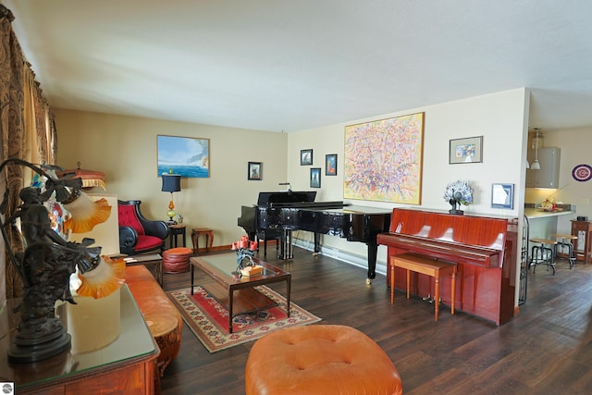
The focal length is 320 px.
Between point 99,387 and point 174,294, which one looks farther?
point 174,294

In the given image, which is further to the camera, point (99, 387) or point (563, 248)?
point (563, 248)

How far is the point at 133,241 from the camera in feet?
15.0

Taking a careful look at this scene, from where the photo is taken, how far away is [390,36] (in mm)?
2295

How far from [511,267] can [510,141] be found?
1380 mm

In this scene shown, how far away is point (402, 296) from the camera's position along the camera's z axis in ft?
13.3

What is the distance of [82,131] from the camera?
513 cm

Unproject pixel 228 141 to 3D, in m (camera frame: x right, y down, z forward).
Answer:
(-1.37, -1.13, 6.51)

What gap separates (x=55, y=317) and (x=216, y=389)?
138 centimetres

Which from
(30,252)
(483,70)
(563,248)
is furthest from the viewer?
(563,248)

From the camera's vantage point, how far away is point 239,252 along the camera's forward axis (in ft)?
11.2

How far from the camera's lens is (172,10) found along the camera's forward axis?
2006 mm

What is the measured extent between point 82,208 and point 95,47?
2.04 m

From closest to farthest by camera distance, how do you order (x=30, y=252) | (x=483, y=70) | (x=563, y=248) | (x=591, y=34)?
1. (x=30, y=252)
2. (x=591, y=34)
3. (x=483, y=70)
4. (x=563, y=248)

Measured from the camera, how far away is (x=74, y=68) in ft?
10.2

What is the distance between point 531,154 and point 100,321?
7689 mm

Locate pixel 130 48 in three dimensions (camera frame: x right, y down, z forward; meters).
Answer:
(-1.35, -1.22, 2.61)

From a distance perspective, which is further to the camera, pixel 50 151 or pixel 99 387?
pixel 50 151

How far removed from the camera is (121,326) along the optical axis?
54.3 inches

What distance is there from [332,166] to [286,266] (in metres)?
2.05

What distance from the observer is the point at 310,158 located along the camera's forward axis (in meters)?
6.56

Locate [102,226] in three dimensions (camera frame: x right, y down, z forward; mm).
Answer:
(-1184, 175, 1946)

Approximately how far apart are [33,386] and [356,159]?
16.4ft
